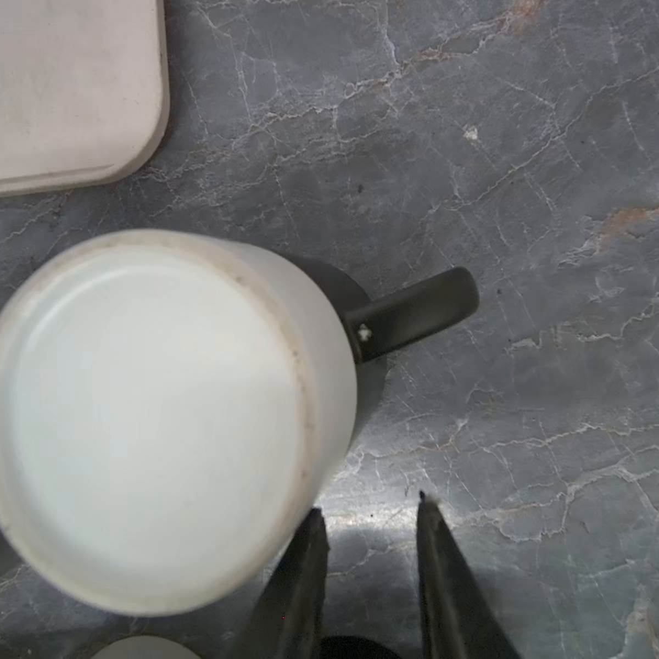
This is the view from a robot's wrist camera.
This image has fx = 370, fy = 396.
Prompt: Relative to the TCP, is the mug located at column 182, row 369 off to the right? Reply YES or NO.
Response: NO

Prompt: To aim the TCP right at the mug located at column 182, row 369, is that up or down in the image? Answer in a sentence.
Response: In the wrist camera image, pointing straight at the mug located at column 182, row 369 requires the gripper to move up.

